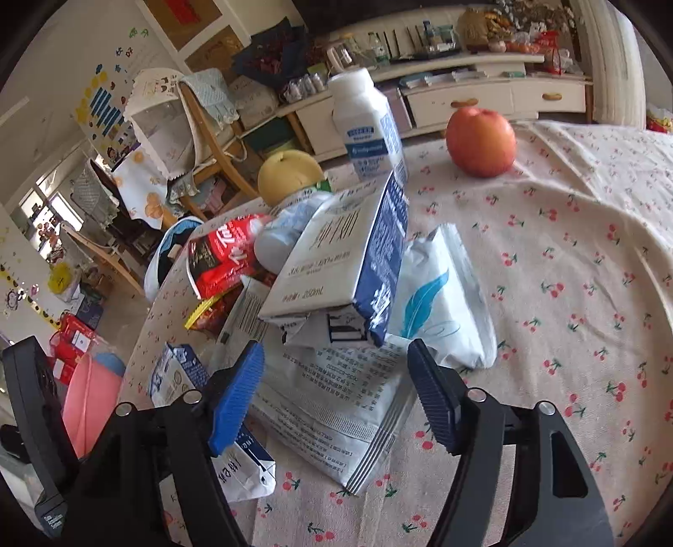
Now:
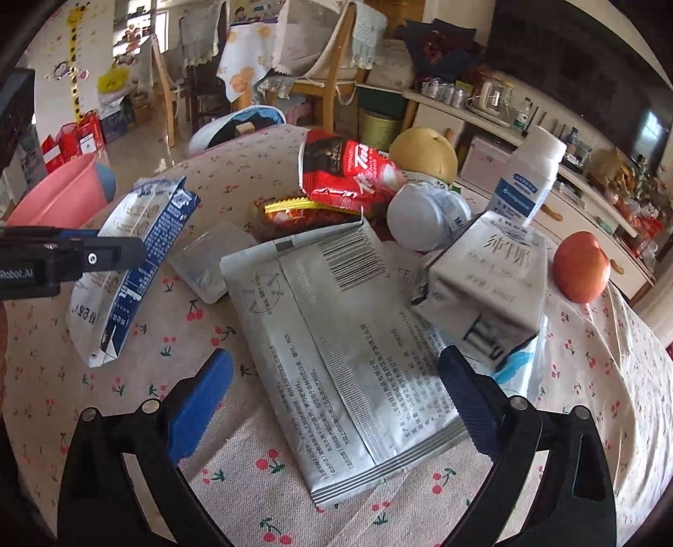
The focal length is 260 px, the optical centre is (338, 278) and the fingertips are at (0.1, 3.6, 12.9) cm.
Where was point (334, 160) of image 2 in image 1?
[207, 257]
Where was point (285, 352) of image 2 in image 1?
[261, 403]
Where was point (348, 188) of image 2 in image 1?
[228, 268]
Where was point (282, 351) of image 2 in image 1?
[259, 403]
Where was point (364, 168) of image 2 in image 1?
[233, 242]
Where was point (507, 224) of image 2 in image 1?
[348, 195]
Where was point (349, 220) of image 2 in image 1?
[241, 289]
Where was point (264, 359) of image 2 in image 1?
[256, 416]
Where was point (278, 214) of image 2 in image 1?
[198, 322]
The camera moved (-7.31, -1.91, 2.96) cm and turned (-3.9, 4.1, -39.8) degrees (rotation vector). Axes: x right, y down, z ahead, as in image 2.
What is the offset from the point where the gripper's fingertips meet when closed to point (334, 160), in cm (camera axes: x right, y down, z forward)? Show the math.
Match in image 1: (207, 257)
Lens distortion: too large to triangulate
Estimated depth ≈ 16.0 cm
Right of the camera ≈ -0.3 cm
Down from the camera ≈ -7.9 cm
From the fingertips = (right, down, depth) − fingertips = (-0.3, -7.9, 16.0) − (0.1, 3.6, 12.9) = (-0.4, -11.5, 3.1) cm
Between the fingers? no
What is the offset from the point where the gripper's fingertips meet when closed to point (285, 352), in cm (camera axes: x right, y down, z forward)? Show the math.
Match in image 1: (261, 403)
Lens distortion: too large to triangulate
Estimated depth ≈ 11.7 cm
Right of the camera ≈ -2.5 cm
Down from the camera ≈ 3.5 cm
From the fingertips = (right, down, depth) − fingertips = (-2.5, 3.5, 11.7) − (0.1, 3.6, 12.9) = (-2.6, -0.1, -1.2) cm
Between the fingers? maybe
